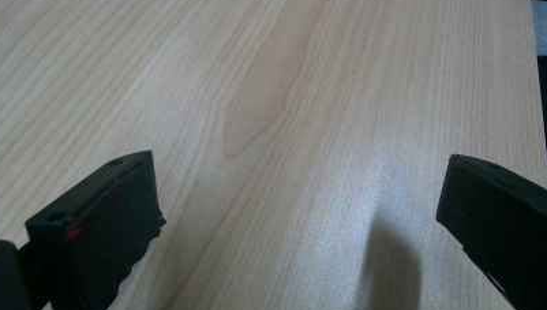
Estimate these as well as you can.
From this vantage point, how far off is pixel column 238, row 129? Use a full sentence.
Answer: Along the camera's viewing axis, pixel column 238, row 129 is 12.3 centimetres out.
Hey, which is nearer the camera, pixel column 139, row 97 or pixel column 506, row 14? Use a full sentence.
Answer: Between pixel column 139, row 97 and pixel column 506, row 14, the one closer to the camera is pixel column 139, row 97.
Pixel column 157, row 77 is how far from the camera? Use a full sentence.
Answer: The range from the camera to pixel column 157, row 77 is 13.3 centimetres.
checking depth order, pixel column 311, row 217 or pixel column 378, row 123 nearer the camera? Use a full sentence.
Answer: The nearer to the camera, of pixel column 311, row 217 and pixel column 378, row 123, is pixel column 311, row 217.
